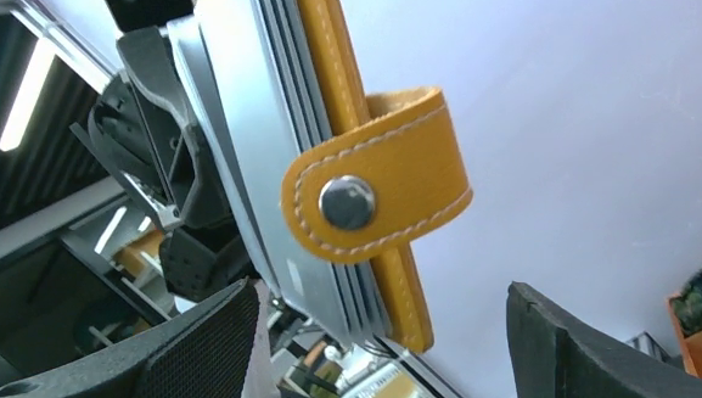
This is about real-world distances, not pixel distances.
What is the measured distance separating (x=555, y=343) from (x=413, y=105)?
0.055 meters

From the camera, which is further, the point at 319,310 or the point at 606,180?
the point at 606,180

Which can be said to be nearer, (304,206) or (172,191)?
(304,206)

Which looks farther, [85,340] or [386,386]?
[85,340]

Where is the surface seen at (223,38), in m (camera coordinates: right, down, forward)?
(-0.032, -0.040, 0.138)

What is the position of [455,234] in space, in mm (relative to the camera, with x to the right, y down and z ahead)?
(139, 47, 680)

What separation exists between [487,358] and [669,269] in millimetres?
283

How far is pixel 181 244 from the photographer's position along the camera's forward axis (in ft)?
1.228

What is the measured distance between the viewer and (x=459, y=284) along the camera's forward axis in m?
0.710

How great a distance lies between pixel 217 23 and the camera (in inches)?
5.45

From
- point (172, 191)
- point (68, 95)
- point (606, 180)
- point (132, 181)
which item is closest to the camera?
point (172, 191)

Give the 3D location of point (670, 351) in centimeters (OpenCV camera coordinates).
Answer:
(40.9, 19.4, 62.0)

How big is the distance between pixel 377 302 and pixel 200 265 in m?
0.276

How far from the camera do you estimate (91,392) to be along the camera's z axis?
0.075m

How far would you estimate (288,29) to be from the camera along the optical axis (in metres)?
0.113

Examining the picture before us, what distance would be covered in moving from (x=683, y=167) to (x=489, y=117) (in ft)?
0.720

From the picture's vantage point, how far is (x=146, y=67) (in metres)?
0.255

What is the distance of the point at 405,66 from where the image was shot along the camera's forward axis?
61.8 cm

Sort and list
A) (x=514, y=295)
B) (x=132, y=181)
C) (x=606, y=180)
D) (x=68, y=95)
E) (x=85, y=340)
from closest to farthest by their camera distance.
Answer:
(x=514, y=295), (x=132, y=181), (x=606, y=180), (x=68, y=95), (x=85, y=340)

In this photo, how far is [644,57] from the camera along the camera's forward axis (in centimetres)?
51.6

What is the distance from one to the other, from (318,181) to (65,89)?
390.6 centimetres

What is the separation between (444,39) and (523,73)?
0.315 ft

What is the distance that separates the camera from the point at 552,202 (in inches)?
24.17
